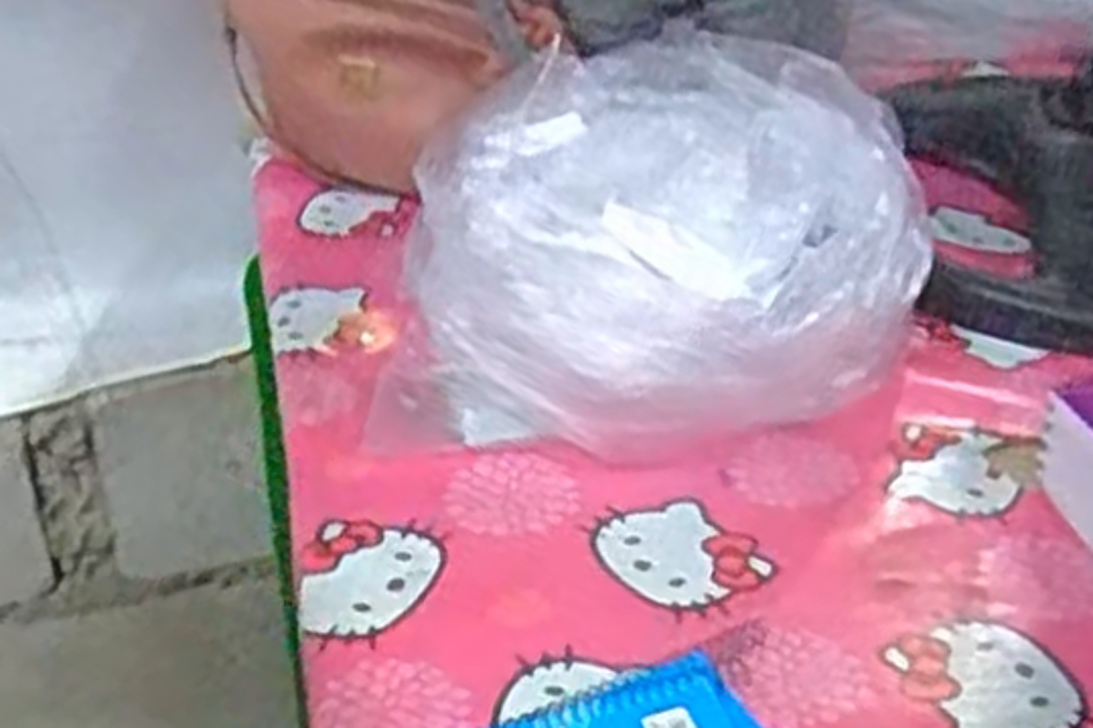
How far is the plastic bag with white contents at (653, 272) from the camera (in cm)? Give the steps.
Endpoints: (405, 251), (933, 251)
Real size ≈ 29.6 cm
Size in the image = 933 − 405 = 528 px
Focal length ≈ 1420 px
Depth = focal length × real size / size in the image = 1420 × 29.6 / 528 = 79.6 cm
